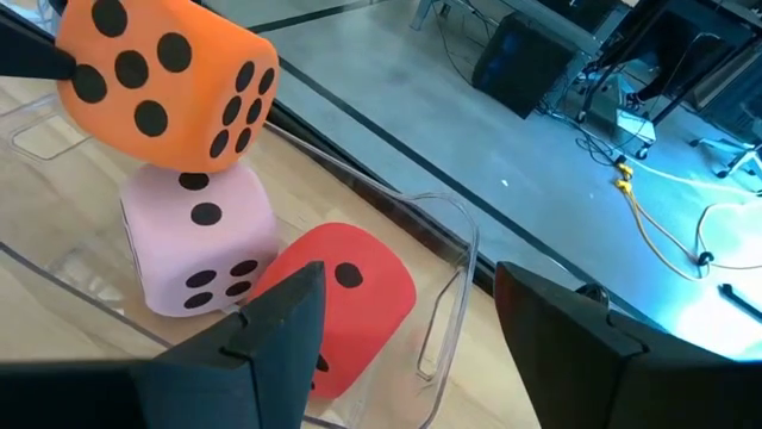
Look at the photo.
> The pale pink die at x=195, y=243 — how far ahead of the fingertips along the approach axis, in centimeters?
Something like 10.0 cm.
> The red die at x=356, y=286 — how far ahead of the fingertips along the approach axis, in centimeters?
Something like 10.1 cm.
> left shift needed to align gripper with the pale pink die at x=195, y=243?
Yes.
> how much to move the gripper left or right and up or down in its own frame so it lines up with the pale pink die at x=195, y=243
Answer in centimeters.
It's 11.3 cm to the left and 3.6 cm down in the gripper's frame.
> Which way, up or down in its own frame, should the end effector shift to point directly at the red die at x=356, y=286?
In the end effector's frame, pointing straight at the red die at x=356, y=286 requires the gripper to move down.
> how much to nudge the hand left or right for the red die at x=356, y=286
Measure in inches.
Looks like 0.9 in to the left.
